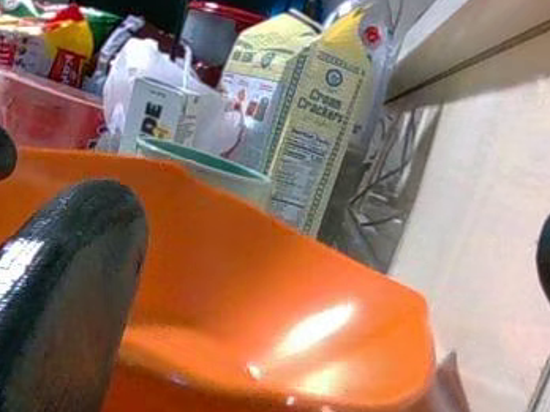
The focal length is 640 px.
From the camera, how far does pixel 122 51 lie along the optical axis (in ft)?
1.620

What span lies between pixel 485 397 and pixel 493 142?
0.147m

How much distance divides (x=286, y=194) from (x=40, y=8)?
1.327 ft

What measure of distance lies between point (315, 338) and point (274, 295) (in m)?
0.035

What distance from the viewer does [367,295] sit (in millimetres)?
296

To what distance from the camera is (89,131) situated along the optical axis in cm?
52.6

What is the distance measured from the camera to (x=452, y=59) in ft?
1.506

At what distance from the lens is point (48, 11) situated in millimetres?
723

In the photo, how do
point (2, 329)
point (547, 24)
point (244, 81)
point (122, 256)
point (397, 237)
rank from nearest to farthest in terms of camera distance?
1. point (2, 329)
2. point (122, 256)
3. point (547, 24)
4. point (397, 237)
5. point (244, 81)

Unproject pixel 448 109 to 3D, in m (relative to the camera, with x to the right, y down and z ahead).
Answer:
(0.129, -0.072, 0.468)

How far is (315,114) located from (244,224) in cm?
21.3

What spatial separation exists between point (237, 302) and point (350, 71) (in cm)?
26.6

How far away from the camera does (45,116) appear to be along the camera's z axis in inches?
20.20

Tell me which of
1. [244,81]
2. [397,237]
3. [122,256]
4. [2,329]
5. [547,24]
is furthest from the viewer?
[244,81]

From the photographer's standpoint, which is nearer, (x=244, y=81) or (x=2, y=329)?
(x=2, y=329)

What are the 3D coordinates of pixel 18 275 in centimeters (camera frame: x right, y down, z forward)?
(-2.7, 0.7, 6.9)

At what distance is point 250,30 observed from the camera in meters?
0.625

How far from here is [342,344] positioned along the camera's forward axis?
0.275m

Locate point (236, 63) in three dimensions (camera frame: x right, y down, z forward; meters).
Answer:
(-0.036, -0.131, 0.583)

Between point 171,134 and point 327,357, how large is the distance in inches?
10.34

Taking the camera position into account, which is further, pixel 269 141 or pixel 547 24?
pixel 269 141

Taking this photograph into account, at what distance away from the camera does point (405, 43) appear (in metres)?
0.560
